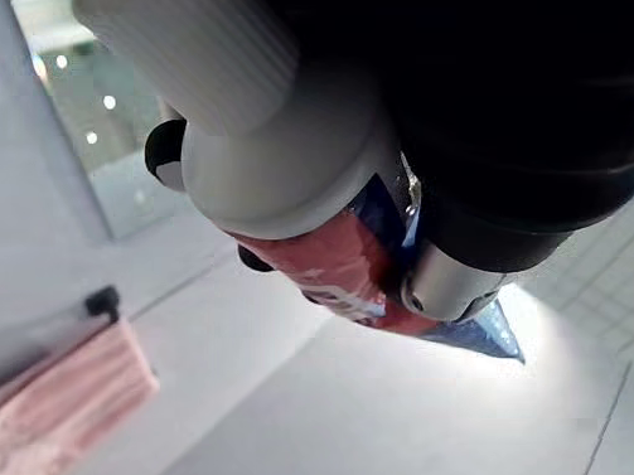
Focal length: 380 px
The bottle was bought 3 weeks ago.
> Now determine: point (402, 330) or the white cap at (187, 29), which is farther from the camera?
point (402, 330)
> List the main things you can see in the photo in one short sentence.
There is a white bottle with a red and blue label, a black and silver gripper part, and a pink cloth on a black holder.
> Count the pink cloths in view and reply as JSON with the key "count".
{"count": 1}
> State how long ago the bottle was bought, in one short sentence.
The bottle was bought 3 weeks ago.
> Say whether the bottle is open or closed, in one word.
closed
